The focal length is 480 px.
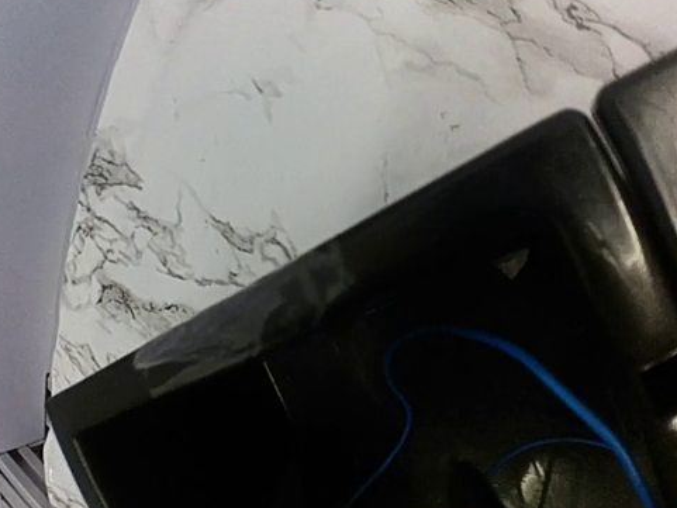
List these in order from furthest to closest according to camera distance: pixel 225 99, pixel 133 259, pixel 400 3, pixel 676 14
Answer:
pixel 133 259 → pixel 225 99 → pixel 400 3 → pixel 676 14

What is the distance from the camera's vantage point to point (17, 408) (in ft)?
0.913

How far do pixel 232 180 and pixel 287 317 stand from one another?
107 mm

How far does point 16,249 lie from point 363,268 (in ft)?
0.893

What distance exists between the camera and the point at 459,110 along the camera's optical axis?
12.9cm

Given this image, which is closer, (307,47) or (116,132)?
(307,47)

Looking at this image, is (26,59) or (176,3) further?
(26,59)

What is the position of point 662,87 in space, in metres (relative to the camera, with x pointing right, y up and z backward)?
(0.036, 0.018, -0.042)

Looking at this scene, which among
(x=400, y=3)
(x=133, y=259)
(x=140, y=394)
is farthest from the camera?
(x=133, y=259)

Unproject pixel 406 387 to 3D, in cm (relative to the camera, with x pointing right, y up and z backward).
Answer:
(2.0, -4.0, -13.6)

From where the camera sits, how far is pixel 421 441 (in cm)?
13.5

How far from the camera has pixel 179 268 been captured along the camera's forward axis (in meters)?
0.174

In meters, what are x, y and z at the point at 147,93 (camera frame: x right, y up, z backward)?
(-0.080, 0.065, -0.179)

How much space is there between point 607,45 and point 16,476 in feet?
1.336

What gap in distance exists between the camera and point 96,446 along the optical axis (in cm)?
8.8

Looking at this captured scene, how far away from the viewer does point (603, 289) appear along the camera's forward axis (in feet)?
0.156

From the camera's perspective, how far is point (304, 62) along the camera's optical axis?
14.8cm

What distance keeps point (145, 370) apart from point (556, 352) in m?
0.101

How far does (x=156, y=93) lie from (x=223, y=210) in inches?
2.39

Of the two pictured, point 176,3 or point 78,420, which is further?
point 176,3

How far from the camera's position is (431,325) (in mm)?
132

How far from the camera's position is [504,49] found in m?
0.122

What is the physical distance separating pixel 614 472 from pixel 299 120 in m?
0.146
